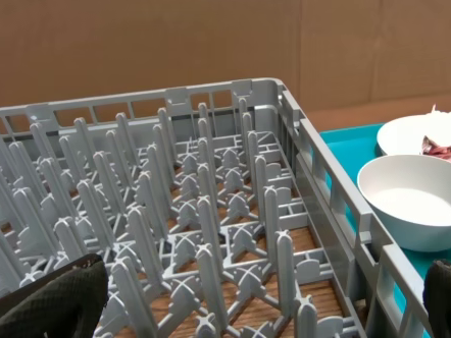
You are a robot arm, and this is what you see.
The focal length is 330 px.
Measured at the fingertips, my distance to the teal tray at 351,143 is 434 mm.
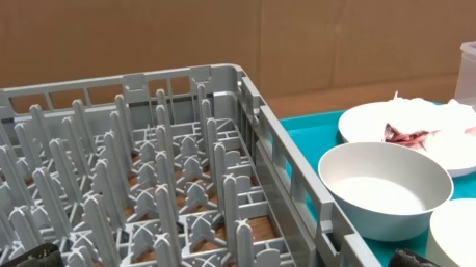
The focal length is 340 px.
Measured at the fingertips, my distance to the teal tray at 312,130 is 435 mm.
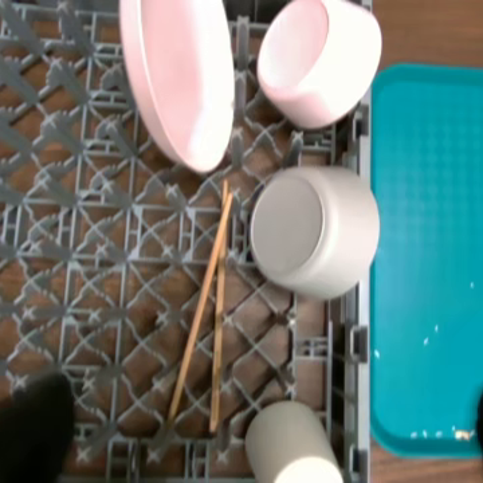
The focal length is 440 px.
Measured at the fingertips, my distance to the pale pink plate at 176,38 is 341 mm.
